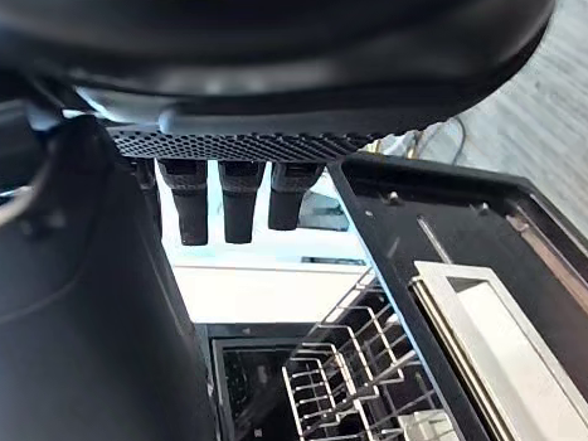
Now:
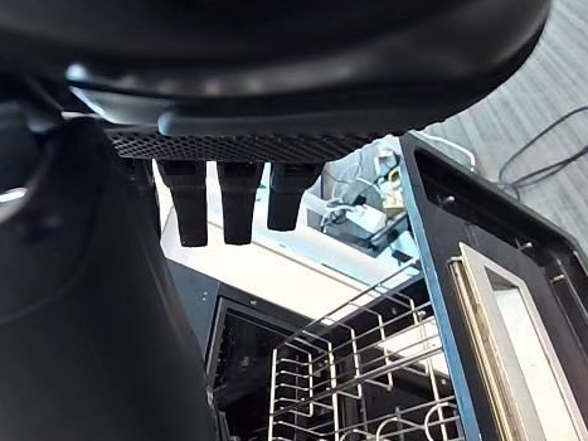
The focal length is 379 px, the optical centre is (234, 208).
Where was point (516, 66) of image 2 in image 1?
on the gripper
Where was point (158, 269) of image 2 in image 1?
on the gripper
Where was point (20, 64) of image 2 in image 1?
on the gripper
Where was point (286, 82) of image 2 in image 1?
on the gripper
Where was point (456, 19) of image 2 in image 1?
on the gripper
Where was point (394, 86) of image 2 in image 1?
on the gripper
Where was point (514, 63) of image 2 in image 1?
on the gripper
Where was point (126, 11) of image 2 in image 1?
on the gripper
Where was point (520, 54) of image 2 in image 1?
on the gripper
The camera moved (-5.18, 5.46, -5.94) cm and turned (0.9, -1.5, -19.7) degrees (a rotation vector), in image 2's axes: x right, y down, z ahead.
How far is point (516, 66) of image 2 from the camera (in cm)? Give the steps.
Same point in image 1: it moves with the camera, so can't triangulate
Depth by eye ≈ 5.7 cm
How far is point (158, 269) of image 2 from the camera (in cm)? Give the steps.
Same point in image 1: it moves with the camera, so can't triangulate
Depth by eye ≈ 6.7 cm
